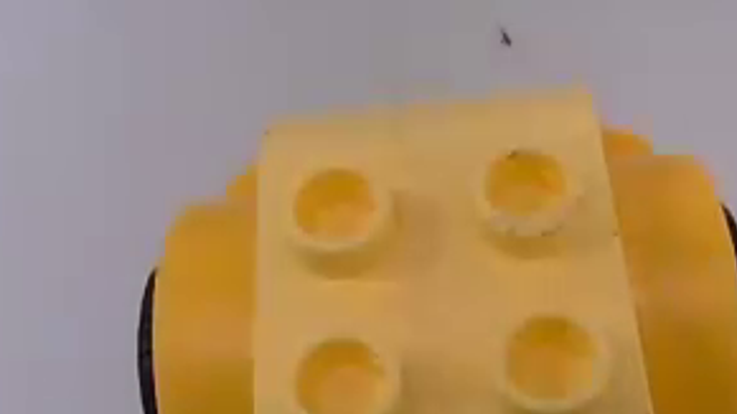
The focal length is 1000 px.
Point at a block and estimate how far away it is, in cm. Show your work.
Position in the image: (453, 384)
Opposite edges: (254, 347), (630, 307)
Span in pixels = √((630 - 254)² + (347 - 307)²) = 378 px
Real span ≈ 3.0 cm
Depth = focal length × real span / span in pixels = 1000 × 3.0 / 378 = 7.9 cm
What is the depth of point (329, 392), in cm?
7.6
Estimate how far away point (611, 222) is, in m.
0.082
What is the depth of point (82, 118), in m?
0.146
